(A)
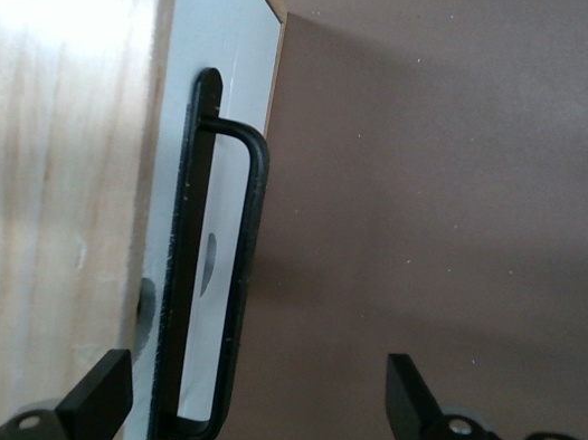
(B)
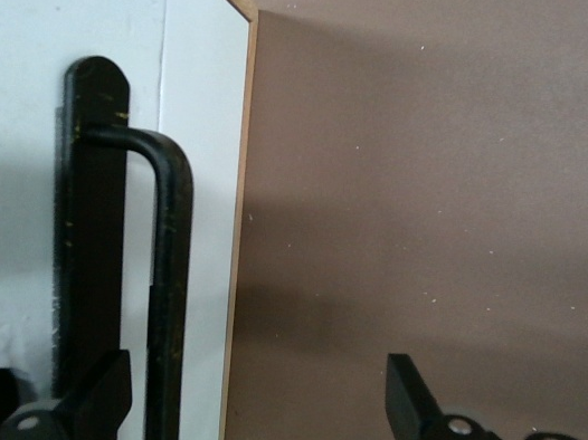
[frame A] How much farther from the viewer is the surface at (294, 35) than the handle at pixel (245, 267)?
5.5in
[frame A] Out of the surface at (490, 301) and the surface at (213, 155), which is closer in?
The surface at (213, 155)
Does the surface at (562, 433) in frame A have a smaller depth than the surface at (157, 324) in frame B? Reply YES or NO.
NO
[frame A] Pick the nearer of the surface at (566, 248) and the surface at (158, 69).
The surface at (158, 69)
